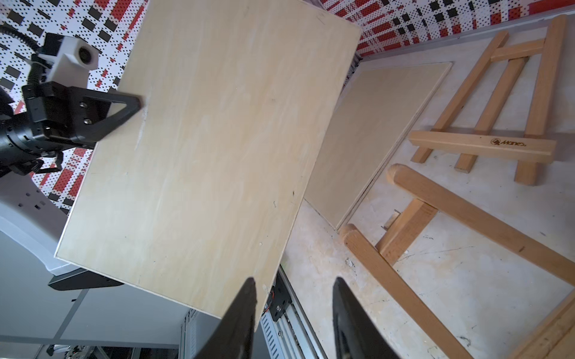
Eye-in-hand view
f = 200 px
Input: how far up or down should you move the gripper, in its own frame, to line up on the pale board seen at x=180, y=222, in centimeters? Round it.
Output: 8 down
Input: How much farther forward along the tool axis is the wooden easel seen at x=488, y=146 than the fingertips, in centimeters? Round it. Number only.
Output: 24
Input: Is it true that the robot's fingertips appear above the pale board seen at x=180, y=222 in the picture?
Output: no
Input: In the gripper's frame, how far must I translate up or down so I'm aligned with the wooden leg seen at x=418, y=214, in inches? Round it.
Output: 1 down
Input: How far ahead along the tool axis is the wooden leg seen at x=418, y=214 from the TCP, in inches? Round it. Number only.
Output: 3
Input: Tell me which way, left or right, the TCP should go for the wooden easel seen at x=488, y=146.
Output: right
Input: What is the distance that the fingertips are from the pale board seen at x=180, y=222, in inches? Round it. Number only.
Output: 9
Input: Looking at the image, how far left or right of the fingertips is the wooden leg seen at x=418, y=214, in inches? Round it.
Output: 5 to the right
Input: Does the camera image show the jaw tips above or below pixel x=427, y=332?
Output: above
